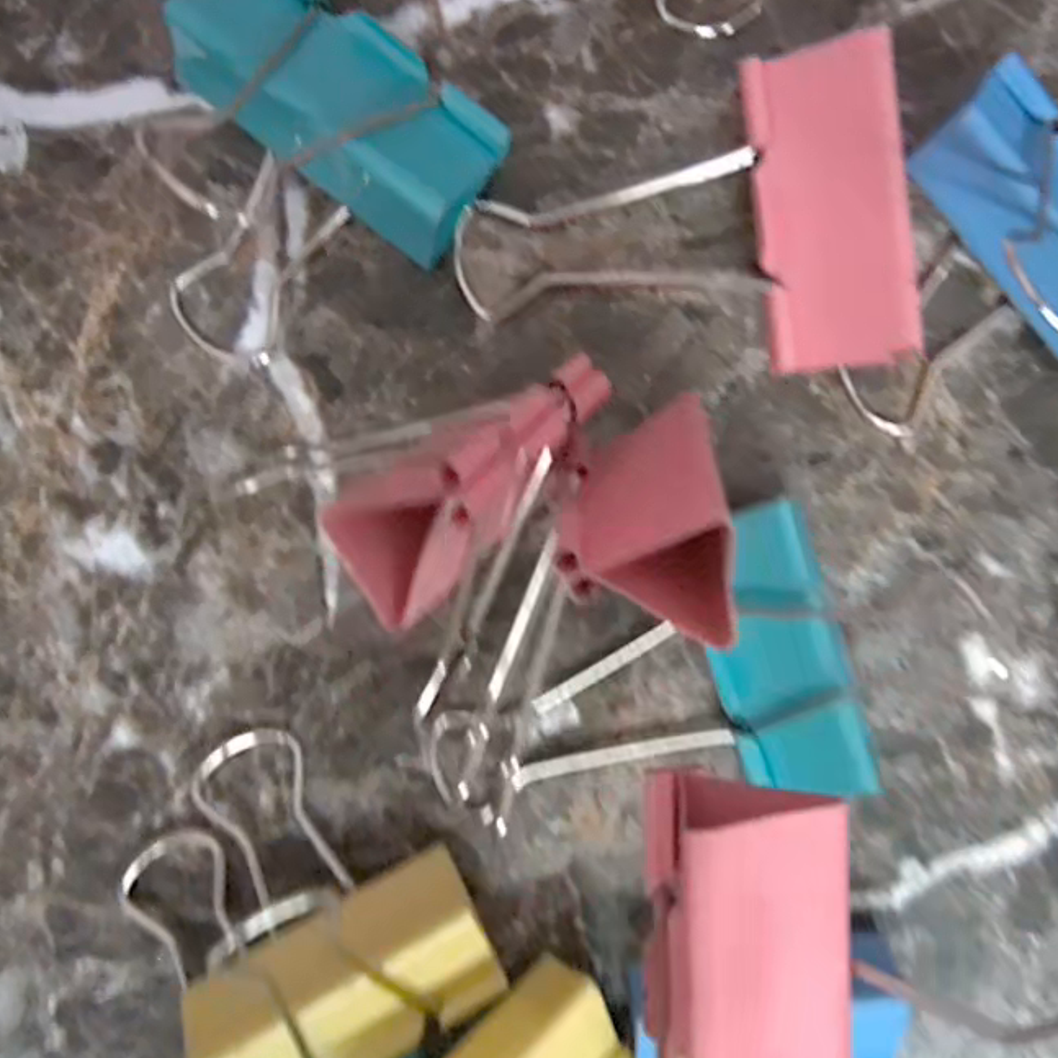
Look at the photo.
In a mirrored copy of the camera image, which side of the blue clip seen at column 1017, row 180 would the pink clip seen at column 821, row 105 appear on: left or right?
right
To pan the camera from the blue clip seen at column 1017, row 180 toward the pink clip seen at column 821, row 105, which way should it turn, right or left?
left
